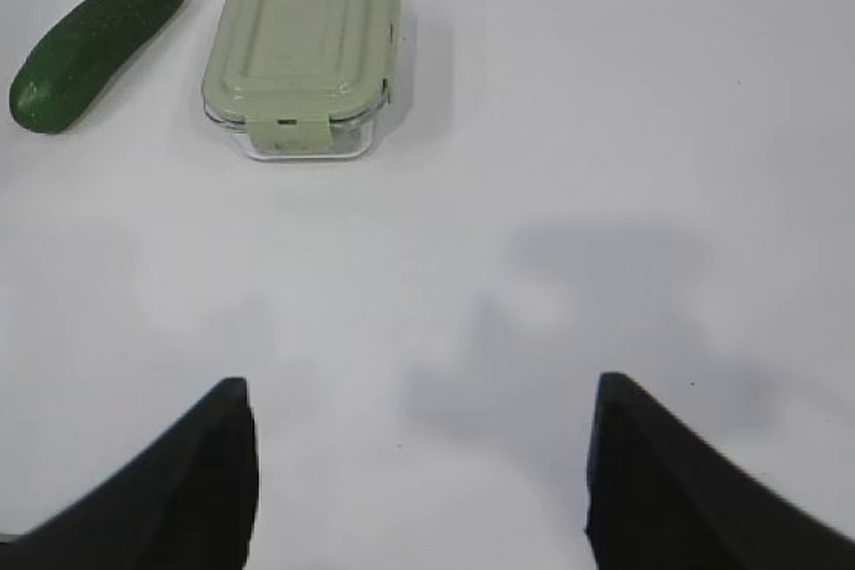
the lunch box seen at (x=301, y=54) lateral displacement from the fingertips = 0.059 metres to the left
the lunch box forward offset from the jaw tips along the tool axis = 0.339 metres
